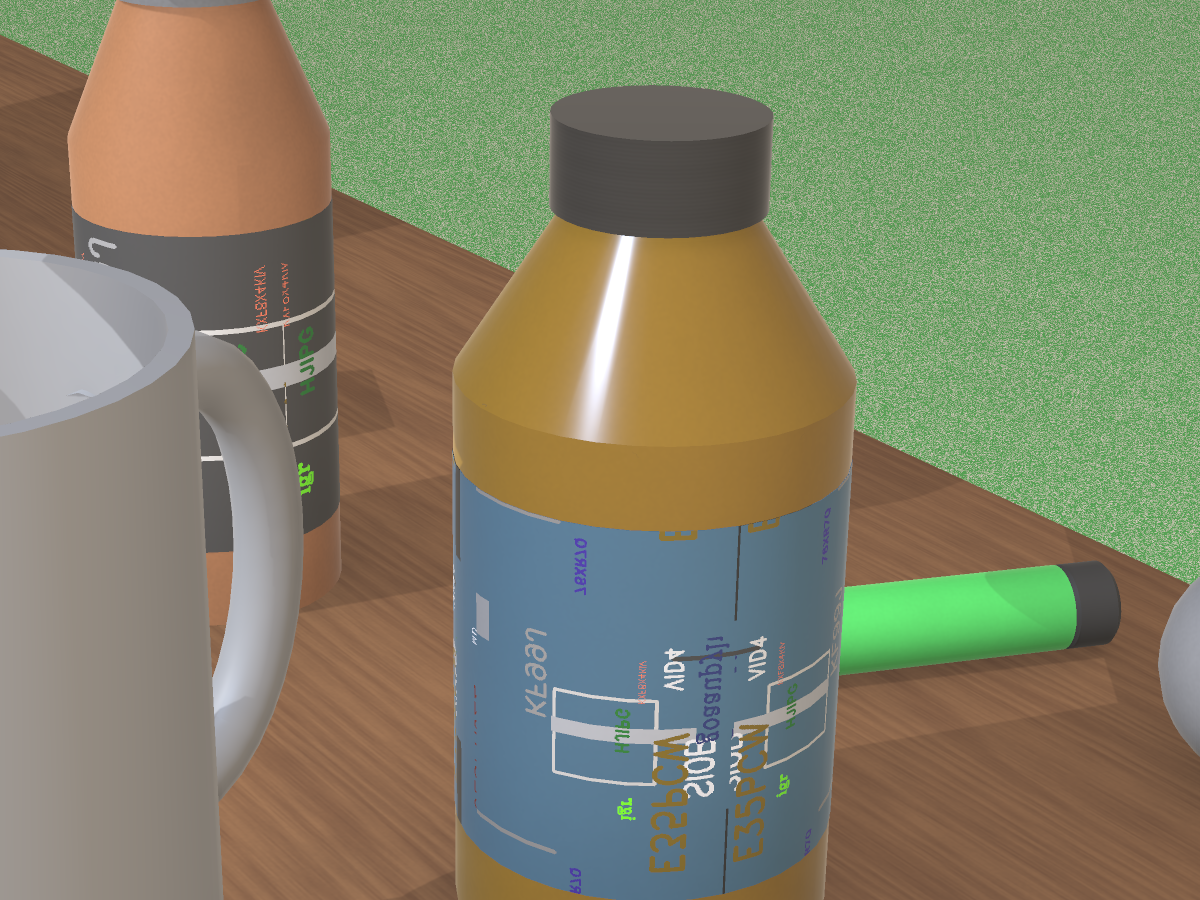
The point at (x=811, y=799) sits 34.1 cm from the camera.
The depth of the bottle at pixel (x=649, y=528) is 31.0 cm.
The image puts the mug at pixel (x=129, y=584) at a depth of 26.0 cm.
